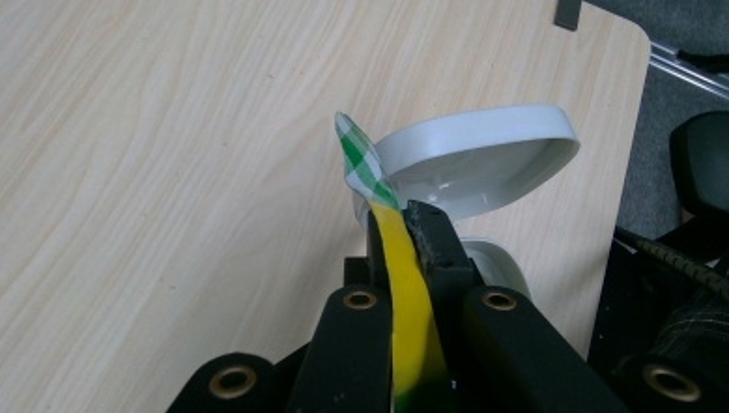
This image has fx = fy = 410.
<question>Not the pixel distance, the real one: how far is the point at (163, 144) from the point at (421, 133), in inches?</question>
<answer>9.3 in</answer>
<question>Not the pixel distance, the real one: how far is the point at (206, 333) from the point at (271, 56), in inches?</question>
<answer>8.2 in</answer>
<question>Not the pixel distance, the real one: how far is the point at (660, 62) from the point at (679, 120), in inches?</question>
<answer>7.3 in</answer>
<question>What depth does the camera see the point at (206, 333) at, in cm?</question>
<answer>25.7 cm</answer>
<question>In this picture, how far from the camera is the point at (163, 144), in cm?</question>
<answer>28.9 cm</answer>
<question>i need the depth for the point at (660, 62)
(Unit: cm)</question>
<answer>119.1 cm</answer>
